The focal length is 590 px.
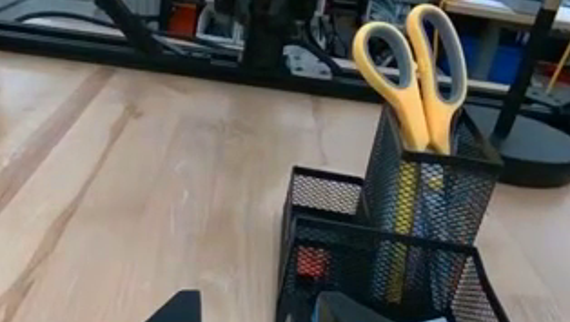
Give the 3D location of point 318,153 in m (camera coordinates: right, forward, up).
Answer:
(0.029, 0.564, 0.006)

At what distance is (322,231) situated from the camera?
0.337 metres

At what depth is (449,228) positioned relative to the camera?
0.333m

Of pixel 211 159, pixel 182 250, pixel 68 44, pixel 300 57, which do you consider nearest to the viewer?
pixel 182 250

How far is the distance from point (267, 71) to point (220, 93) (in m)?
0.075

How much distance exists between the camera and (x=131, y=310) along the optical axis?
1.022ft

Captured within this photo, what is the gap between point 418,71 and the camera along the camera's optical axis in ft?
1.118

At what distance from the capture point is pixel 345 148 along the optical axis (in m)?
0.590

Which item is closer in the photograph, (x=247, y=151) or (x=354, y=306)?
(x=354, y=306)

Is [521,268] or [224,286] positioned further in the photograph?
[521,268]

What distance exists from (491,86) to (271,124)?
0.353m

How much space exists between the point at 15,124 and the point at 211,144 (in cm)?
17.9

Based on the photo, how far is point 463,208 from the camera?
1.078 feet

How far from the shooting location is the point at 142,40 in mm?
698

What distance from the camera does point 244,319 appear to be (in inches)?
12.80

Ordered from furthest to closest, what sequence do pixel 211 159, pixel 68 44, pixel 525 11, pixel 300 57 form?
pixel 525 11 → pixel 300 57 → pixel 68 44 → pixel 211 159

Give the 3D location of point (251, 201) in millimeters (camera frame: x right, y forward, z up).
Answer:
(-27, 454, -31)

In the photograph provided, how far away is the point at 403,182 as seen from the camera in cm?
32.7

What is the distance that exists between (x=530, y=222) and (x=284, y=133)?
232 mm

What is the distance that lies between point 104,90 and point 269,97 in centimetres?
19.0

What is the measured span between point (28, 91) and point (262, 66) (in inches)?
10.95

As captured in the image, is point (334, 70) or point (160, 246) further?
point (334, 70)

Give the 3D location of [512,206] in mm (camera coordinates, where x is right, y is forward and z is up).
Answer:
(192, 531, -40)
